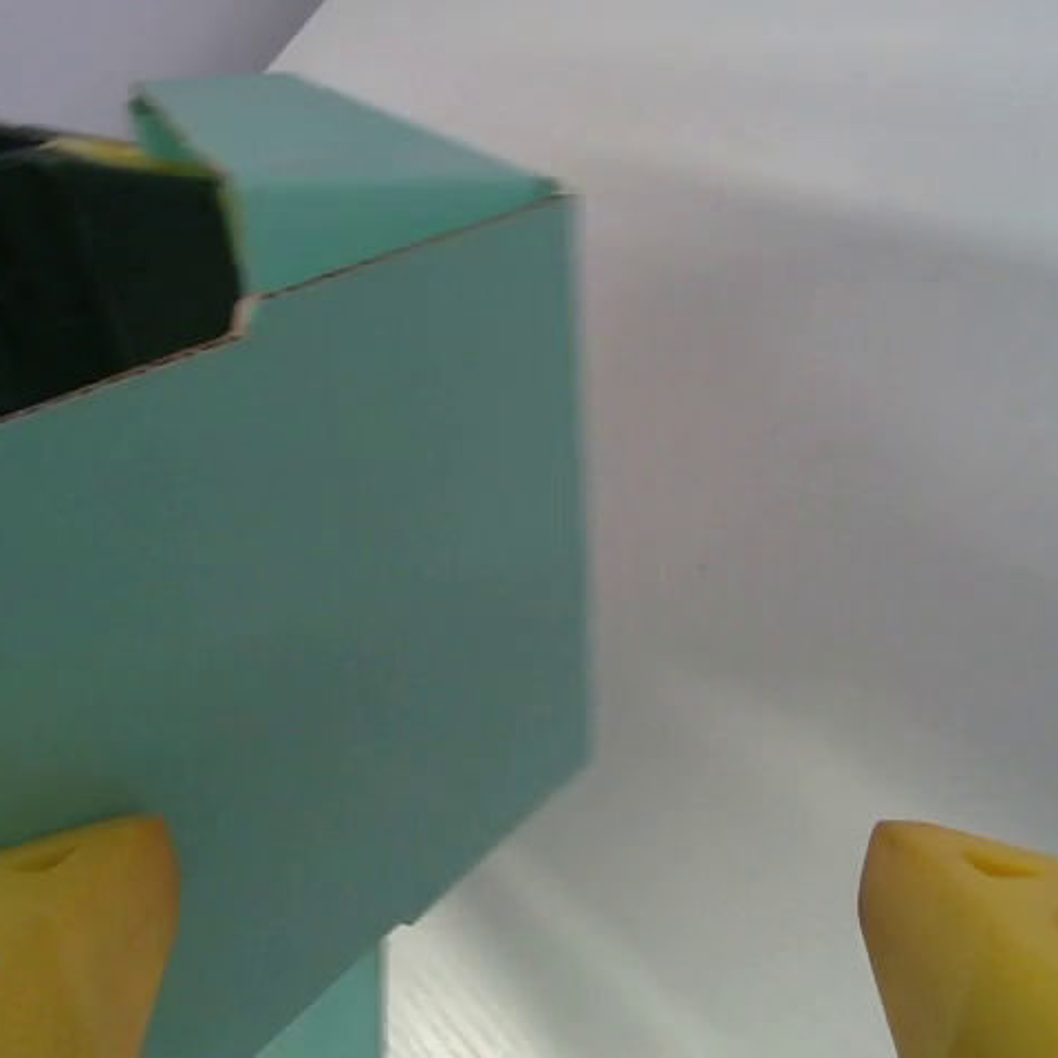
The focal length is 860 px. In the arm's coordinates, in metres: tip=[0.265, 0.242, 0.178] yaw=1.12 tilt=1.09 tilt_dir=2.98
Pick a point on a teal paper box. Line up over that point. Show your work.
Teal paper box: at (254, 589)
Spot straight below the gripper: (841, 968)
Error right in the image ≈ -0.019 m
Error up in the image ≈ 0.024 m
Image right, in the arm's axes = (cos(yaw), sin(yaw)) = (cos(1.12), sin(1.12)) = (0.436, 0.900)
Image up, in the arm's axes = (-sin(yaw), cos(yaw)) = (-0.900, 0.436)
Move = error right * image right + error up * image up = -0.019 * (0.436, 0.900) + 0.024 * (-0.900, 0.436) = (-0.030, -0.007) m
New position = tip + move = (0.265, 0.242) + (-0.030, -0.007) = (0.235, 0.235) m
Distance to move = sqrt((-0.030)^2 + (-0.007)^2) = 0.031 m
Lined up to begin with (within 0.02 m)? 0.031 >= 0.02, so no
